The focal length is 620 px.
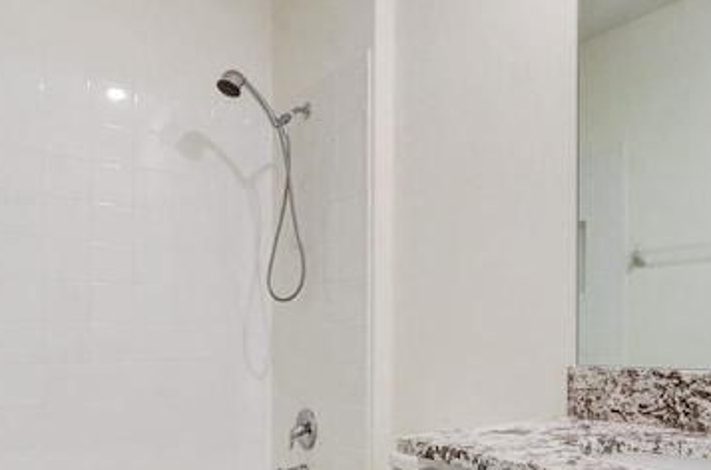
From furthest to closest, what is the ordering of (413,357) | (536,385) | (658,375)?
(413,357) → (536,385) → (658,375)

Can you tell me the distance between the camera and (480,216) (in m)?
1.68

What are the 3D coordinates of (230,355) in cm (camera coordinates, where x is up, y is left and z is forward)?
(-49, 49, 248)

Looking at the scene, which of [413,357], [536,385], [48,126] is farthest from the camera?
[48,126]

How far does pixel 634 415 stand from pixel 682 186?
484 mm

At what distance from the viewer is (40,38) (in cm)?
230

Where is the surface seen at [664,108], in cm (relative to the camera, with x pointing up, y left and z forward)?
(27, -66, 130)

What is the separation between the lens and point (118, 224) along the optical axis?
2332 millimetres

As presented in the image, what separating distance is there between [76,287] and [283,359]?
30.5 inches

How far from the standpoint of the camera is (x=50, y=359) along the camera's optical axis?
7.06 ft

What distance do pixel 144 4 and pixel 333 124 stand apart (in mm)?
866

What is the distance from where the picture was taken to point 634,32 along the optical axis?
137 centimetres

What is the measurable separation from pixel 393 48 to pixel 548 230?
0.93 metres

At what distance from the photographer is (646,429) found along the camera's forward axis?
3.59 ft

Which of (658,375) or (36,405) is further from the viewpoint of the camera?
(36,405)

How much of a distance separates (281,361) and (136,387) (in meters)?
0.54

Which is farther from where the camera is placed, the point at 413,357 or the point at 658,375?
the point at 413,357

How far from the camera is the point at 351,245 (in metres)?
2.11

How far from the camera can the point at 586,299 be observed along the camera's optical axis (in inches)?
53.4

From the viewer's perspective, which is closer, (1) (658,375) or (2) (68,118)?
(1) (658,375)

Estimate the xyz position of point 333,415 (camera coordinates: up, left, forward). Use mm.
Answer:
(-632, 74, 2114)

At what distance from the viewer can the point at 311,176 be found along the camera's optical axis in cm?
238

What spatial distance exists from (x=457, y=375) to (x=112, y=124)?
154cm
